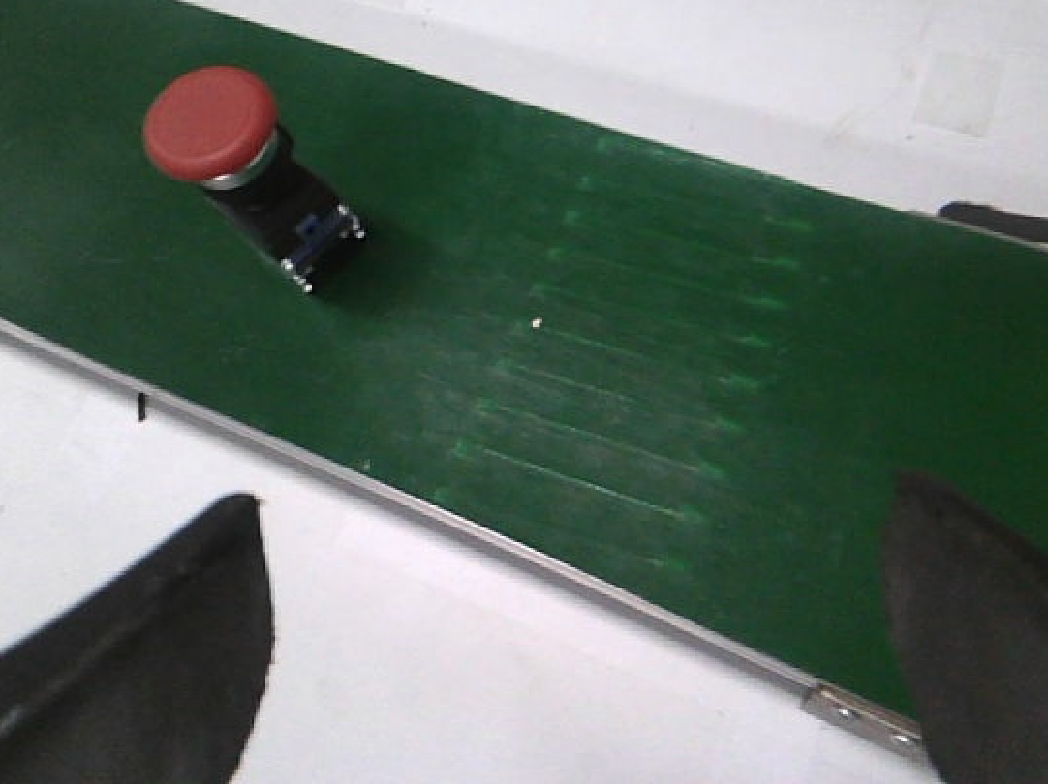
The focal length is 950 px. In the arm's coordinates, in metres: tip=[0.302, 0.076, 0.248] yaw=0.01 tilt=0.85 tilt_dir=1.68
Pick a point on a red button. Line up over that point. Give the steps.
Red button: pixel (212, 120)
Going straight down, the gripper lands at: (670, 711)
Error right in the image: about -0.110 m
Error up in the image: about 0.138 m
Image right, in the arm's axes = (cos(yaw), sin(yaw)) = (cos(0.01), sin(0.01)) = (1.000, 0.010)
Image up, in the arm's axes = (-sin(yaw), cos(yaw)) = (-0.010, 1.000)
Move = error right * image right + error up * image up = -0.110 * (1.000, 0.010) + 0.138 * (-0.010, 1.000) = (-0.111, 0.137) m
New position = tip + move = (0.302, 0.076) + (-0.111, 0.137) = (0.191, 0.213) m
Distance to move = sqrt((-0.111)^2 + 0.137^2) = 0.176 m
Lined up already (within 0.02 m)? 0.176 >= 0.02, so no
